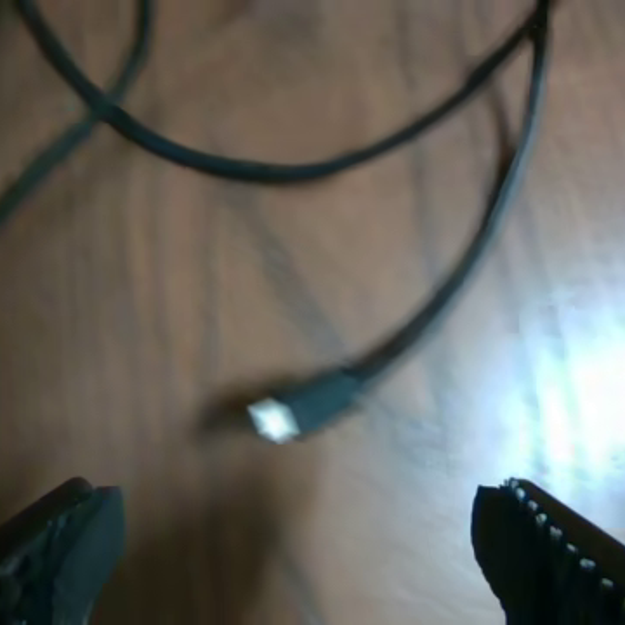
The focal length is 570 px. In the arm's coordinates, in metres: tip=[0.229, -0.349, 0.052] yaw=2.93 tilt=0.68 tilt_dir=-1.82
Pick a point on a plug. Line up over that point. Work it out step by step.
Plug: at (296, 414)
Where the gripper would land: (290, 485)
Error right in the image ≈ 0.002 m
Error up in the image ≈ 0.019 m
Image right, in the arm's axes = (cos(yaw), sin(yaw)) = (cos(2.93), sin(2.93)) = (-0.978, 0.210)
Image up, in the arm's axes = (-sin(yaw), cos(yaw)) = (-0.210, -0.978)
Move = error right × image right + error up × image up = 0.002 × (-0.978, 0.210) + 0.019 × (-0.210, -0.978) = (-0.006, -0.018) m
New position = tip + move = (0.229, -0.349) + (-0.006, -0.018) = (0.223, -0.367) m
Distance to move = √((-0.006)² + (-0.018)²) = 0.019 m
Lined up to begin with (within 0.02 m)? 0.019 < 0.02, so yes
